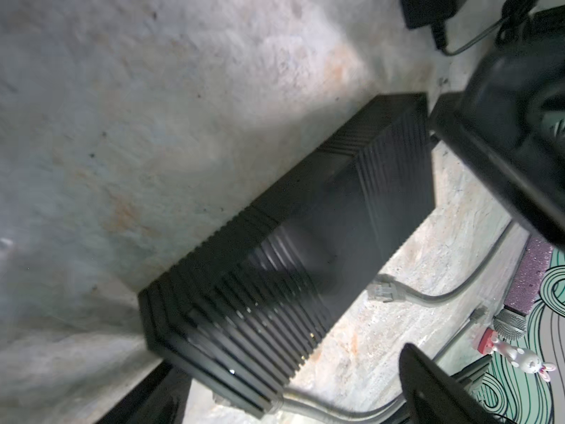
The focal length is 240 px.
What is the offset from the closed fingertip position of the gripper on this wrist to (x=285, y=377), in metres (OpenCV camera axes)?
(-0.003, 0.013, 0.008)

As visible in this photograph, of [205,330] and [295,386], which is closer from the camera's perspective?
[205,330]

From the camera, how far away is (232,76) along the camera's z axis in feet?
0.285

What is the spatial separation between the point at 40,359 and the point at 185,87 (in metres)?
0.092

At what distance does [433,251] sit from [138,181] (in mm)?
241

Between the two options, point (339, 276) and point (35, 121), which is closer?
point (35, 121)

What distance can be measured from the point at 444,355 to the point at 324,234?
381 mm

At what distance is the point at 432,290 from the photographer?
0.242 m

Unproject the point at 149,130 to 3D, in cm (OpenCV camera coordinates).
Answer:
(-4.2, -2.4, 7.8)

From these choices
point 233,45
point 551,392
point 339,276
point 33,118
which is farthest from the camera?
point 551,392

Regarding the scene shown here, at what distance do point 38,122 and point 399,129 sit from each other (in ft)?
0.398

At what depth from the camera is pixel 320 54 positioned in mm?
103

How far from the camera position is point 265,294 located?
3.37 inches

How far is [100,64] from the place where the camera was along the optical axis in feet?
0.225

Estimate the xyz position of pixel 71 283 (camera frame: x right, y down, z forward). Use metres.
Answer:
(-0.065, 0.021, 0.077)

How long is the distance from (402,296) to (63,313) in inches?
8.69

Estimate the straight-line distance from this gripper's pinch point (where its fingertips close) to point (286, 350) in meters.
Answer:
0.005

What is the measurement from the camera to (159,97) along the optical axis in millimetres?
77

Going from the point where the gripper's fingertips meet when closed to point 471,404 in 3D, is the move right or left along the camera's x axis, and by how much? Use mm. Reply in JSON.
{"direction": "right", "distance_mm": 46}

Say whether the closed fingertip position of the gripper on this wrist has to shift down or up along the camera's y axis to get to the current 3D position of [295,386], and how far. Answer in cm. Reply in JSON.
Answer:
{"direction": "down", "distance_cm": 5.4}

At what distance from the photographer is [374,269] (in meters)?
0.119

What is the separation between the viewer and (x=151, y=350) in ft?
0.235

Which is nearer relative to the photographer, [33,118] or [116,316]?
[33,118]

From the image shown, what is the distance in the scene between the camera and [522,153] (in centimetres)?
5.4

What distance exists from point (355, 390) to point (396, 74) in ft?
0.759

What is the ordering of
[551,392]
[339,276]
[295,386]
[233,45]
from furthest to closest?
[551,392]
[295,386]
[339,276]
[233,45]

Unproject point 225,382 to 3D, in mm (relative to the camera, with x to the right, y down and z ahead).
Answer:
(-20, 56, 83)
